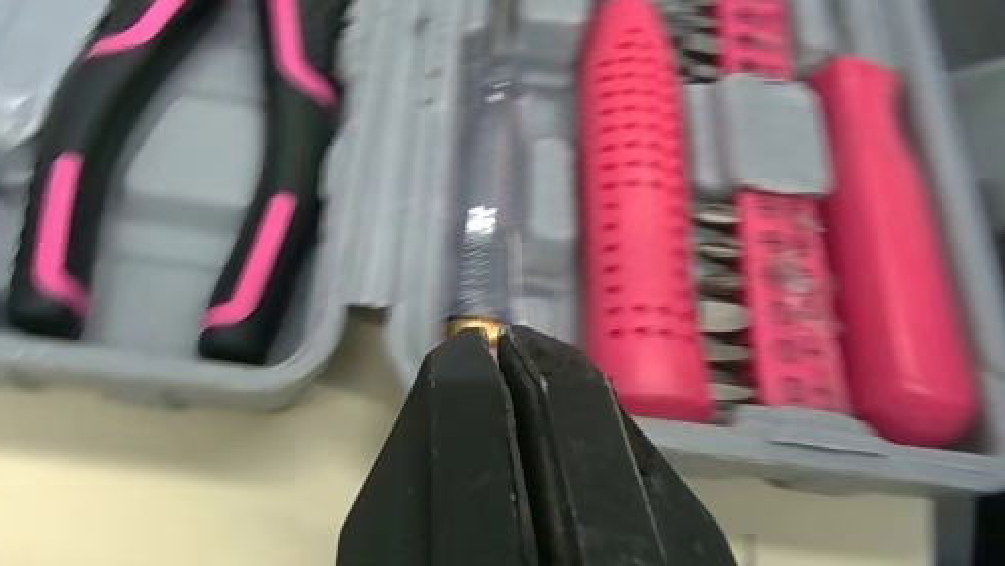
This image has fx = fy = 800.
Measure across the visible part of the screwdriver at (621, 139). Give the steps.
Actual size ≈ 2.2 cm
Opposite edges: (581, 144), (683, 134)
Apparent size = √((683 - 581)² + (144 - 134)²) = 102 px
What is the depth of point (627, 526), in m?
0.061
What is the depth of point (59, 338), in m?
0.139
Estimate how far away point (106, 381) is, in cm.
13.4
